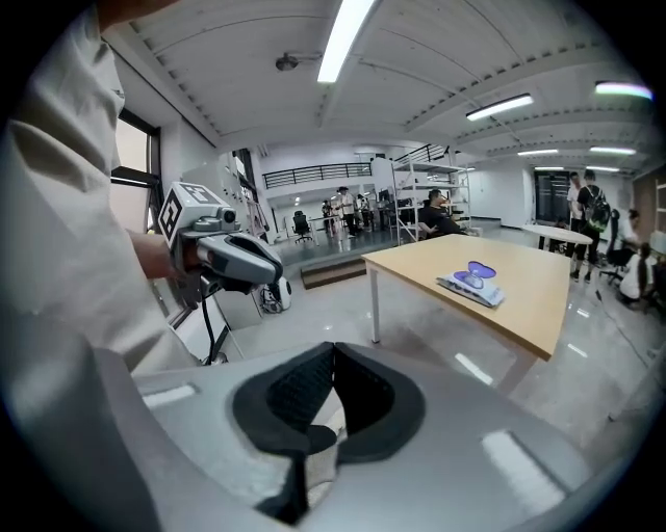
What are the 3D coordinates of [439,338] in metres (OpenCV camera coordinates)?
(0.910, 0.619, 1.136)

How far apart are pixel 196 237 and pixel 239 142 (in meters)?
3.282

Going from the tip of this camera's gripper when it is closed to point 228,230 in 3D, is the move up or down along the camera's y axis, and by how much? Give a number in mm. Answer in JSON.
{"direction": "up", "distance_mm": 107}

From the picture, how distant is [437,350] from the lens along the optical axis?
103.1 cm

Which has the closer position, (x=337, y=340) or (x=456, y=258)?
(x=456, y=258)

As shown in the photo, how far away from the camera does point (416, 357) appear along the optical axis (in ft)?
3.378

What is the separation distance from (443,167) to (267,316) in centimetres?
446.6

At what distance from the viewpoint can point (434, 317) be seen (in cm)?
138.7

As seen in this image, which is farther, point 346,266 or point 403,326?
point 346,266

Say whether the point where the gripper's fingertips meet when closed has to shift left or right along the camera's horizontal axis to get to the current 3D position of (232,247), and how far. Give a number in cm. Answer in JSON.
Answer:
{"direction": "left", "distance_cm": 11.6}

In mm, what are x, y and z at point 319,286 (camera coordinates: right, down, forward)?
(-233, 327, 2576)

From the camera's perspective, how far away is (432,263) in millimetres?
732

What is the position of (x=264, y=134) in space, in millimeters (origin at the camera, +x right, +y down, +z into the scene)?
(-1229, -2351, 2164)

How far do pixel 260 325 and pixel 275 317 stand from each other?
209 millimetres

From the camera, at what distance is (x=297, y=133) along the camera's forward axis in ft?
7.674

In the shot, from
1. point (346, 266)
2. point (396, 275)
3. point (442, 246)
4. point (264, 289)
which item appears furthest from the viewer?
point (346, 266)

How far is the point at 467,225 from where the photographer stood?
321.9 centimetres

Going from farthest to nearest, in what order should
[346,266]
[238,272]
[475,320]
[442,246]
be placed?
[346,266] → [442,246] → [475,320] → [238,272]

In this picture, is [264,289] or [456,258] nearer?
[456,258]

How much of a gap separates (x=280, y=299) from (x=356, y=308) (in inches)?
37.87

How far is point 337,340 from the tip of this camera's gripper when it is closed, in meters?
1.438

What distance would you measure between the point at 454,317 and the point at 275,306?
2050 millimetres

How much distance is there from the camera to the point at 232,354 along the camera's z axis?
131.2cm

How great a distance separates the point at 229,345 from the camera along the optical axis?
4.724ft

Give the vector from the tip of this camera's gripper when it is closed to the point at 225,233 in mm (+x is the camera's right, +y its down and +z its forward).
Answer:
(-149, -101, 90)

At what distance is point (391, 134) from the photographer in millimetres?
2797

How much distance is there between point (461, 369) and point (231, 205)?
2.626m
